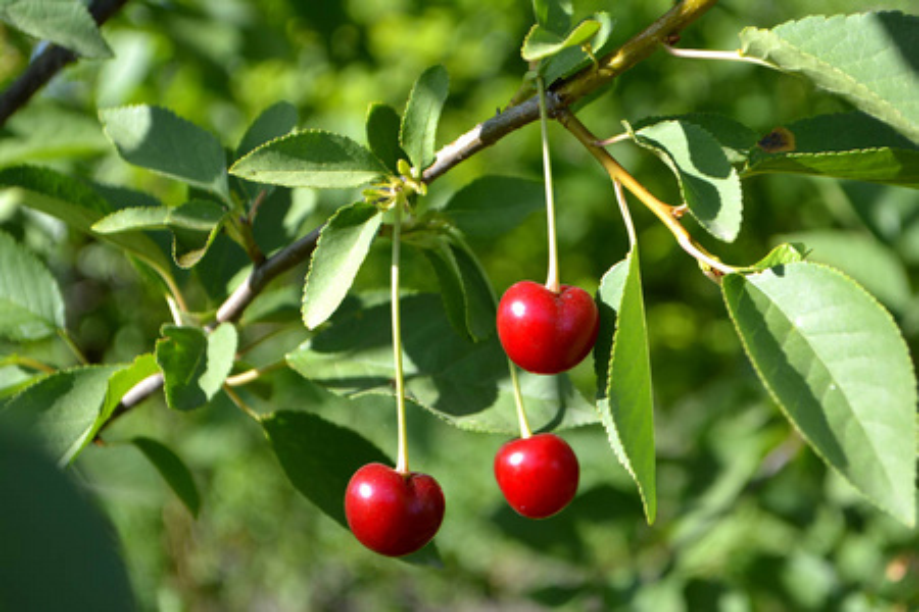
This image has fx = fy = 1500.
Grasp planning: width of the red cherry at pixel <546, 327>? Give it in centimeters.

Approx. 2 cm

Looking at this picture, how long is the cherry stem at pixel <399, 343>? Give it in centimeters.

Approx. 5 cm

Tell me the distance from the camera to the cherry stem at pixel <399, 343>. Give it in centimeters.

Approx. 29 cm

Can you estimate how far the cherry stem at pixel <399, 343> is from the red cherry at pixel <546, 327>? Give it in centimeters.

Approx. 3 cm

